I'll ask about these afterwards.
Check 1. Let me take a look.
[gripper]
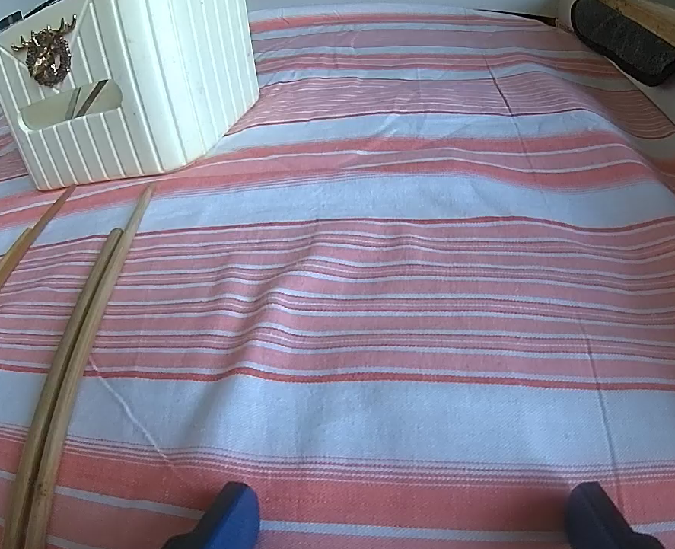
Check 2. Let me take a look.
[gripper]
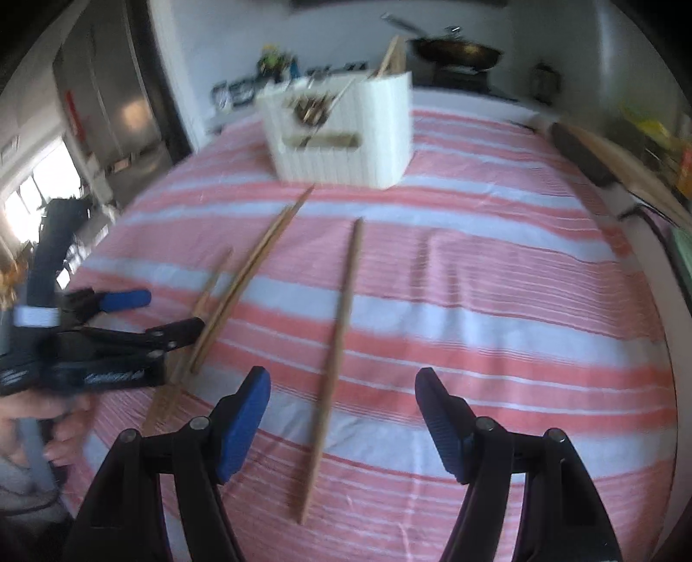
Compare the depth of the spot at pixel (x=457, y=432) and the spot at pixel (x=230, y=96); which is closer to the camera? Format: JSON {"answer": "spot at pixel (x=457, y=432)"}
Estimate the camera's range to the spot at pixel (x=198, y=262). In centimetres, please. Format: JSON {"answer_cm": 23.8}
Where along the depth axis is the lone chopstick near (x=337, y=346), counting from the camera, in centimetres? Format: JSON {"answer_cm": 16.2}
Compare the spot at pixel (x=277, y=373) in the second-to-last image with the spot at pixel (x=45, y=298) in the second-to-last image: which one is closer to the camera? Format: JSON {"answer": "spot at pixel (x=277, y=373) in the second-to-last image"}
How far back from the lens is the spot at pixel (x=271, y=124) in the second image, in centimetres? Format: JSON {"answer_cm": 24.4}
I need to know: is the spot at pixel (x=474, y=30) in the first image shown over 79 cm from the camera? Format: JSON {"answer": false}
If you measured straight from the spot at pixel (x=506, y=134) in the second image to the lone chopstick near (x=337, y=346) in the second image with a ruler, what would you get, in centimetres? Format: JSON {"answer_cm": 54.2}
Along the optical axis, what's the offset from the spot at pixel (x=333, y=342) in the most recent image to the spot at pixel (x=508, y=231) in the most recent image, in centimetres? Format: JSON {"answer_cm": 4.1}
